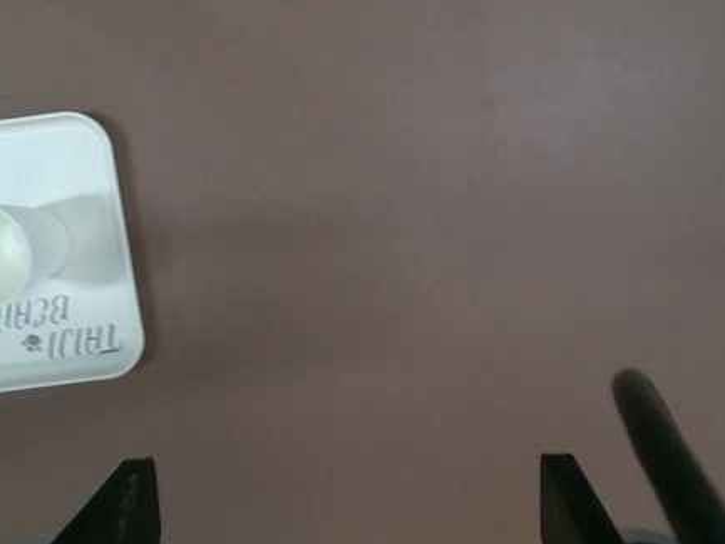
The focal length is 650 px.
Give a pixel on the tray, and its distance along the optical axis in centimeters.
<19, 159>, 53.2 centimeters

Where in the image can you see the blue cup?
This photo doesn't show any blue cup.

